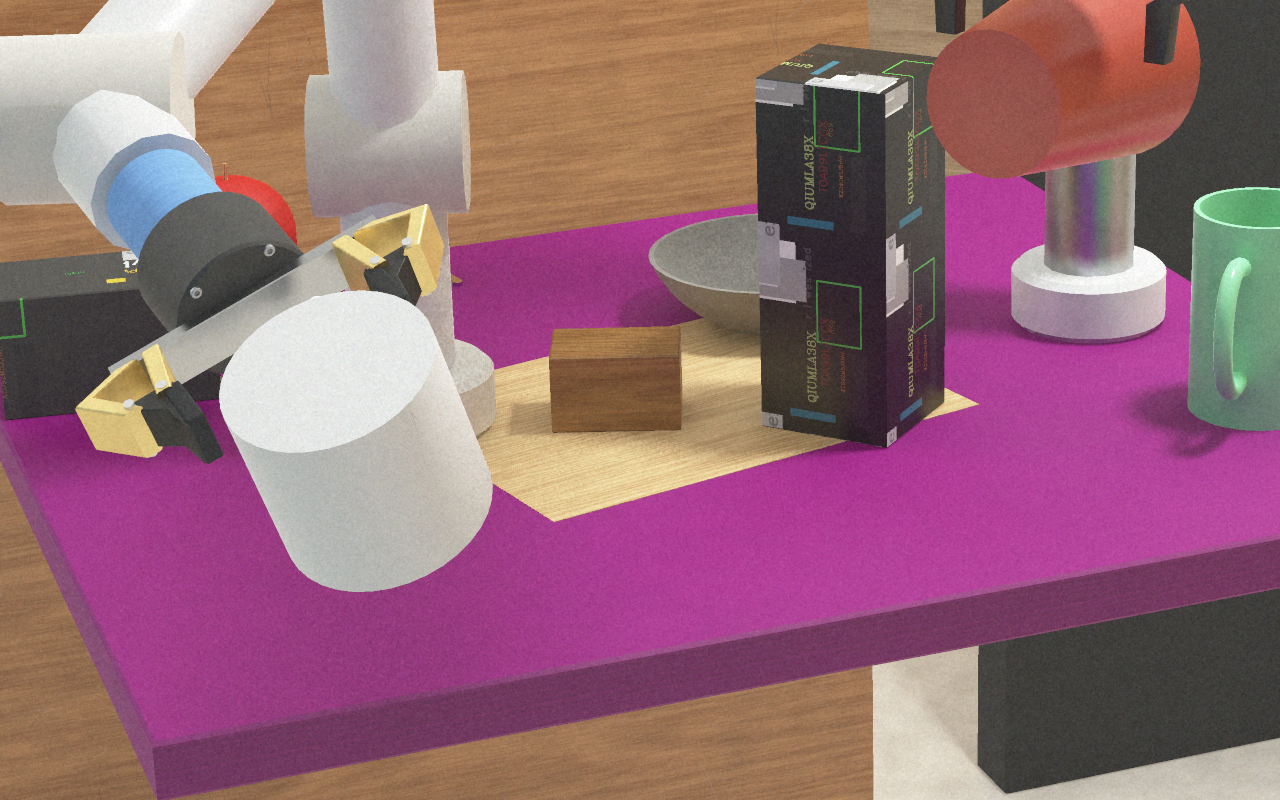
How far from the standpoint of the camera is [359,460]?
47.27 inches

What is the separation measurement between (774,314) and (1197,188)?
128.5cm

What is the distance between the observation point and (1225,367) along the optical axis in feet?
5.488

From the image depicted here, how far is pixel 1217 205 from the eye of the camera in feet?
5.695

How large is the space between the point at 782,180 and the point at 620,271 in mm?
317

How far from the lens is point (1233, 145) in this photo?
9.568 ft

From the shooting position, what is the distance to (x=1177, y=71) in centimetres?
137.7

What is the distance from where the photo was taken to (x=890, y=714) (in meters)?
3.239

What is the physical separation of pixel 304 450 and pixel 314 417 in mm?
17

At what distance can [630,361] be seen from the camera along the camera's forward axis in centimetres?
172.8

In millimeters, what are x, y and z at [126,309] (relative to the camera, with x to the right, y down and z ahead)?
(-281, -50, 1779)

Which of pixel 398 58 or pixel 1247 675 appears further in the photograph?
pixel 1247 675

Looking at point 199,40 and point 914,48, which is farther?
point 914,48

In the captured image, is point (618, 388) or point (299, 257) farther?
point (618, 388)

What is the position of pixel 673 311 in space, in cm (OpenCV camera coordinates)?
(2.0, -5.2, 191.9)

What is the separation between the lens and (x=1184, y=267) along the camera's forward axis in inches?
115.83

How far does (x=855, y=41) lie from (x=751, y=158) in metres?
0.114
